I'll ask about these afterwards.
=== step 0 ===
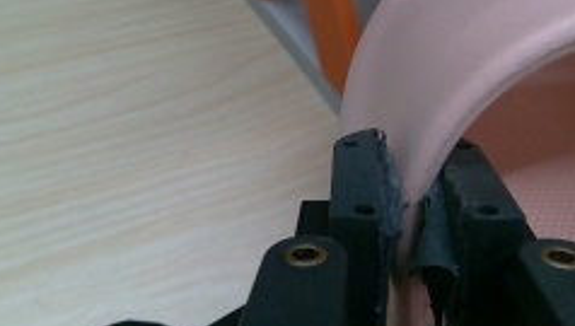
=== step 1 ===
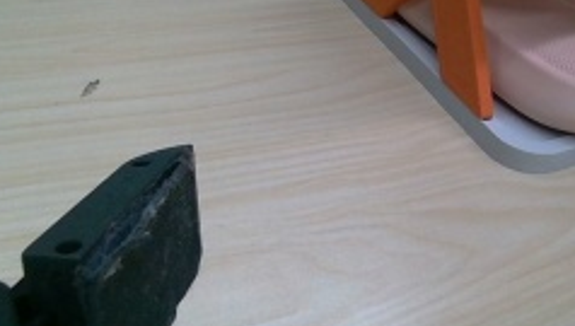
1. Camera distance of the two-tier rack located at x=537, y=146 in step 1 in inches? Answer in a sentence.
It's about 9.0 inches away.
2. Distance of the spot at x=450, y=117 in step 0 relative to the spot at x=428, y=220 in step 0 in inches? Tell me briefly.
Close to 0.7 inches.
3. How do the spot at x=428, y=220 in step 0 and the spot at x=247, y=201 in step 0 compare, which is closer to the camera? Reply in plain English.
The spot at x=428, y=220 in step 0, by the look of it.
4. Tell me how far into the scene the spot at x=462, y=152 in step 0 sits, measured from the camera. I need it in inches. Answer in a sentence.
It's roughly 3.7 inches from the lens.
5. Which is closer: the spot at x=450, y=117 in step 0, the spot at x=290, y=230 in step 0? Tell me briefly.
Should be the spot at x=450, y=117 in step 0.
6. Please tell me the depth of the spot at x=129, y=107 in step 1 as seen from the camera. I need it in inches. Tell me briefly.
Around 10.4 inches.
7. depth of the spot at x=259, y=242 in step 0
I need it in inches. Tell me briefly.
Maybe 7.4 inches.
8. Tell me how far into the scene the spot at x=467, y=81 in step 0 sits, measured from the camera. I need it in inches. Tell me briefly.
About 3.3 inches.
